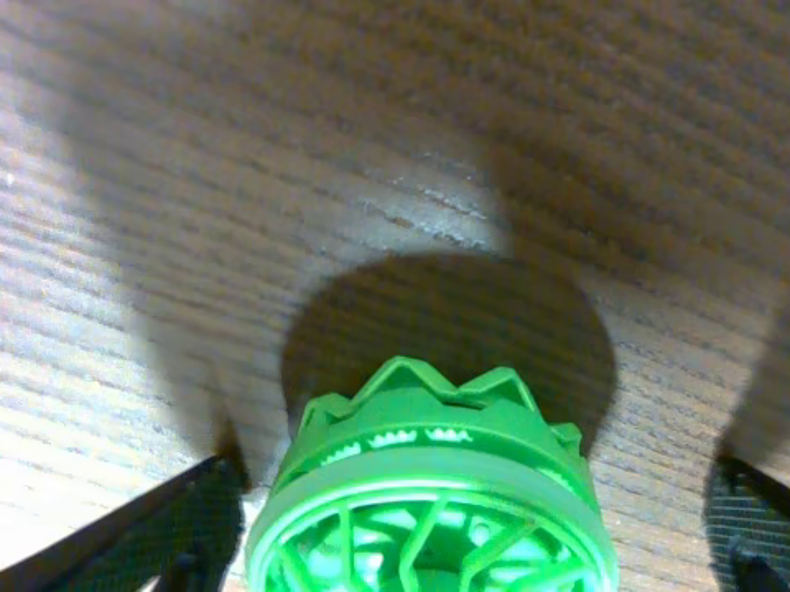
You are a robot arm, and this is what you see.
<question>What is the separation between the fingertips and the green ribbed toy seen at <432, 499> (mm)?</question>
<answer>Around 36 mm to the green ribbed toy seen at <432, 499>.</answer>
